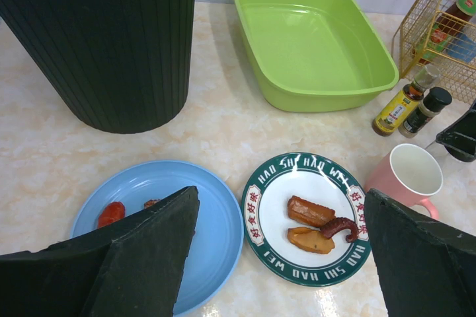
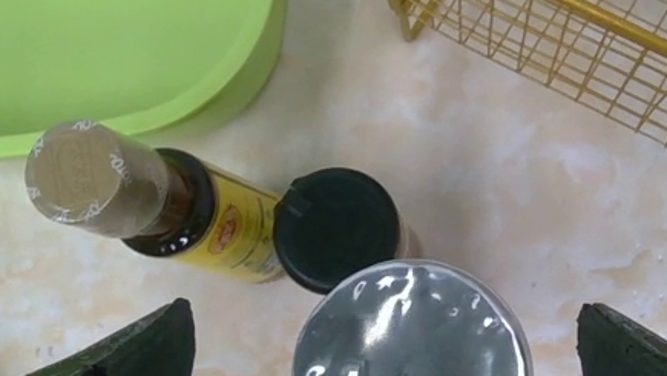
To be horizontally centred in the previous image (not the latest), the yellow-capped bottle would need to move left.
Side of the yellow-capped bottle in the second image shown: left.
